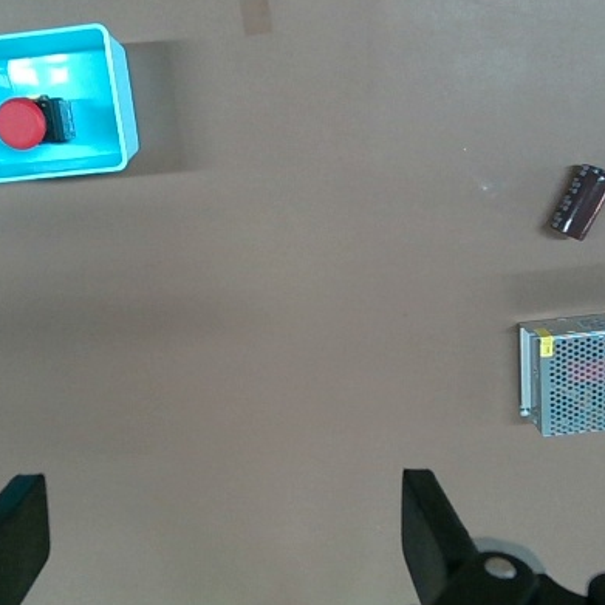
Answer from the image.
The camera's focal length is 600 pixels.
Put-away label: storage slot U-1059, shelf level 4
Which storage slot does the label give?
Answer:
The label gives storage slot U-1059.
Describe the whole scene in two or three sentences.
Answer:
The camera looks down on a plain, greyish-beige surface with a bright blue plastic container at the upper left holding a part with a round red top. On the right are a dark cylindrical component and a metal box with a perforated side and a yellow label. Black gripper fingers reach in from the bottom of the frame.
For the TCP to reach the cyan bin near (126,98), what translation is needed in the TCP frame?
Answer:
104 millimetres to the left, 164 millimetres up and 338 millimetres forward
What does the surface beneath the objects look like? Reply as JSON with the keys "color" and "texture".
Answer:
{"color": "greyish beige", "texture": "smooth"}
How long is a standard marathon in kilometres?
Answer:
A standard marathon is about 42.2 kilometres long.
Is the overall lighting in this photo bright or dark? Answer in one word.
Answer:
Bright
